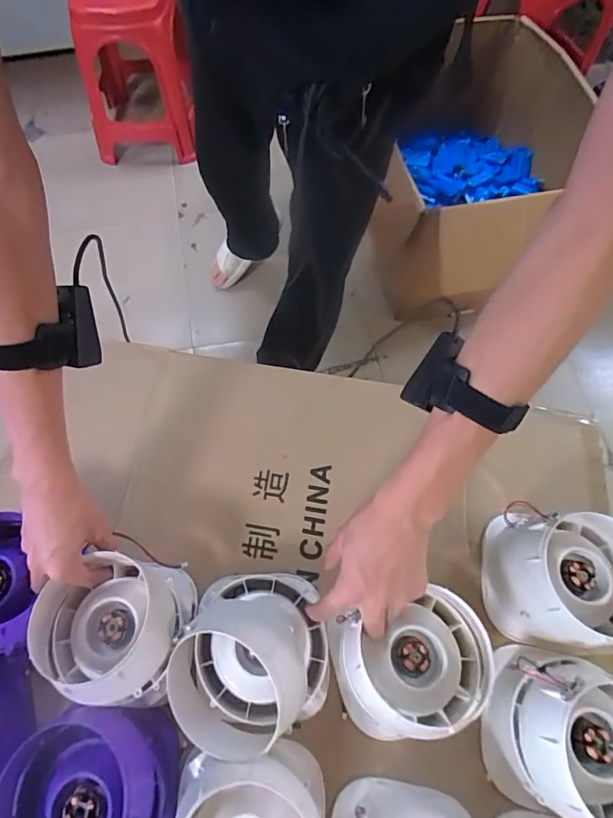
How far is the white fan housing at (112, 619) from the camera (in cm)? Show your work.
Opposite edges: (30, 613), (195, 612)
Actual span ~ 16.2 cm
Span in pixels = sqrt((195 - 30)**2 + (613 - 612)**2) = 165 px
Focal length ~ 470 px
Depth = focal length * actual span / span in pixels = 470 * 16.2 / 165 = 46.1 cm
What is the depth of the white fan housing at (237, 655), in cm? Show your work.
Opposite edges: (247, 574), (247, 760)
Actual span ~ 17.8 cm
Span in pixels = 760 - 574 = 186 px
Depth = focal length * actual span / span in pixels = 470 * 17.8 / 186 = 45.0 cm
